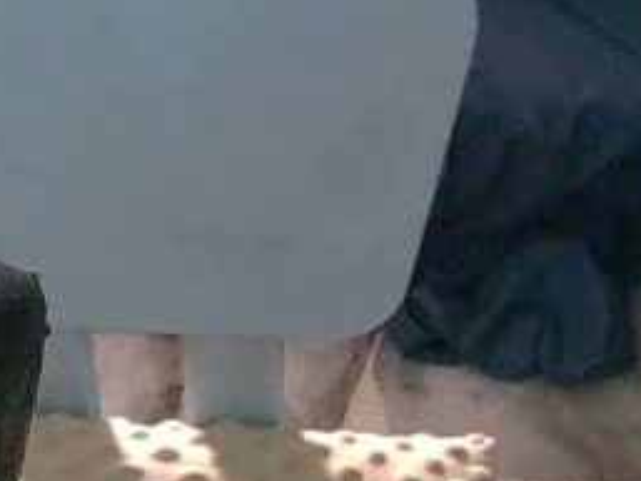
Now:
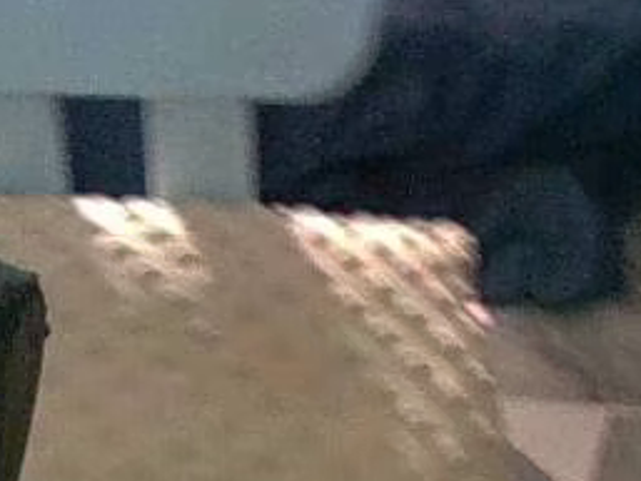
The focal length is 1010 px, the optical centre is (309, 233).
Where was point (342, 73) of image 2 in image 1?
[382, 321]
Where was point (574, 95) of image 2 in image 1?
[592, 174]
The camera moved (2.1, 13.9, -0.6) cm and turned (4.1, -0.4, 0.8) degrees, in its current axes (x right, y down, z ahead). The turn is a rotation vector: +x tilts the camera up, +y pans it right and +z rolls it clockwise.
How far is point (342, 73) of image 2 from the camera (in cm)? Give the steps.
In image 1: (382, 321)
Lens distortion: small
Corrected for the turn = (382, 321) rotated by (-4.1, 0.4, -0.8) degrees = (392, 393)
Disparity in y = 393 - 73 = 320 px
Pixels from centre = 393 - 233 = 160 px
Depth = (focal length · move down - pixels from centre · move ahead) / disparity = (1010 · 13.9 - 160 · (-0.6)) / 320 = (14039 - (-96)) / 320 = 14135 / 320 = 44.2 cm
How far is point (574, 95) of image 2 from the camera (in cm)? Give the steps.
In image 1: (592, 174)
Lens distortion: small
Corrected for the turn = (592, 174) rotated by (-4.1, 0.4, -0.8) degrees = (599, 242)
Disparity in y = 242 - 95 = 147 px
Pixels from centre = 242 - 233 = 9 px
Depth = (focal length · move down - pixels from centre · move ahead) / disparity = (1010 · 13.9 - 9 · (-0.6)) / 147 = (14039 - (-5.4)) / 147 = 14044.4 / 147 = 95.5 cm
